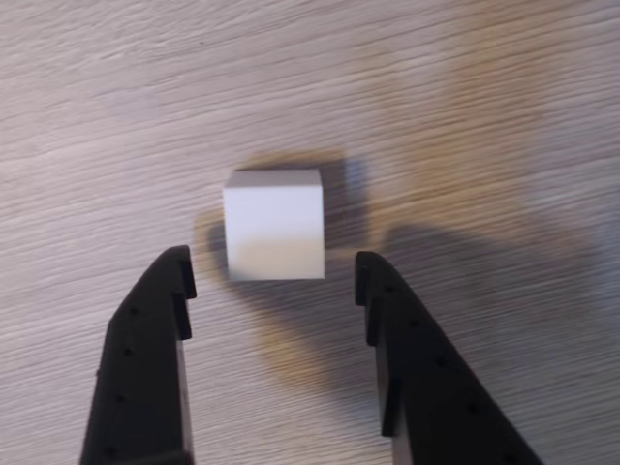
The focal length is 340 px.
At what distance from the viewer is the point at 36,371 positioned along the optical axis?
13.6cm

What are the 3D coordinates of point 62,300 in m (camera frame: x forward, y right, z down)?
(0.132, -0.096, 0.025)

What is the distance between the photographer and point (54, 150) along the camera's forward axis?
0.123 meters

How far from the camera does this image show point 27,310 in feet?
0.434

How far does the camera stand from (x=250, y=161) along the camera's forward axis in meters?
0.125

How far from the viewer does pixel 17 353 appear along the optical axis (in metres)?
0.135

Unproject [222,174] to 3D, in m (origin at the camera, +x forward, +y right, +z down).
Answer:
(0.125, -0.032, -0.023)

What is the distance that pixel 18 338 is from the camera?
0.134 meters

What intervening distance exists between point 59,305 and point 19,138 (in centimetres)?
6.5

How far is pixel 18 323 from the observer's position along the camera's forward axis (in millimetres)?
133

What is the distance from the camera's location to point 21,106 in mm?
121
